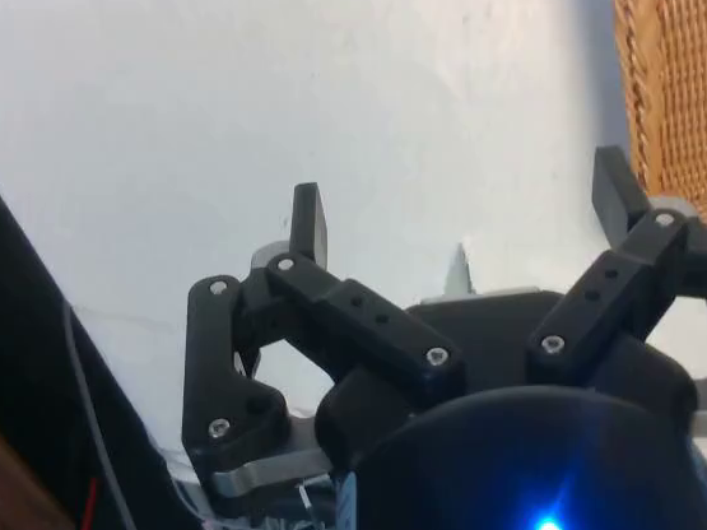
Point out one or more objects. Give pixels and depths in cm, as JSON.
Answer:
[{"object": "basket", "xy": [692, 83], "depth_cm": 56.3}]

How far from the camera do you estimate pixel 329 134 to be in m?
0.603

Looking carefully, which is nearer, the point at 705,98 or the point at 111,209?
the point at 705,98

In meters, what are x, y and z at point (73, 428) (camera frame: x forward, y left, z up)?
(1.845, 0.663, -0.388)

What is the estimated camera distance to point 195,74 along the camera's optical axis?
0.564 metres

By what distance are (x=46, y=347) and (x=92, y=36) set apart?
4.048 feet

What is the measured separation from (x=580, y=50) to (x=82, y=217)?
41.8 cm

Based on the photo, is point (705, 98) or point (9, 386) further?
point (9, 386)

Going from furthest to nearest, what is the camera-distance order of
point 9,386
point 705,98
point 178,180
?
point 9,386 > point 178,180 > point 705,98

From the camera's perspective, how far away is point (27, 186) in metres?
0.636

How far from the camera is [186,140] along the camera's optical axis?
0.605 metres

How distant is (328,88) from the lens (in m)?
0.574

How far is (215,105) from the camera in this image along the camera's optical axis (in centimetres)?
58.3

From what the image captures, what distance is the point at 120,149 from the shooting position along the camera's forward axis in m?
0.611

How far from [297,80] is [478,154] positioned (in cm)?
15.6

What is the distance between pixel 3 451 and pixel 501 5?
1.338 meters

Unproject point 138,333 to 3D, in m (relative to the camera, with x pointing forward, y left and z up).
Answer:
(0.769, 0.213, -0.068)

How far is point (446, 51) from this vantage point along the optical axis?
0.554m
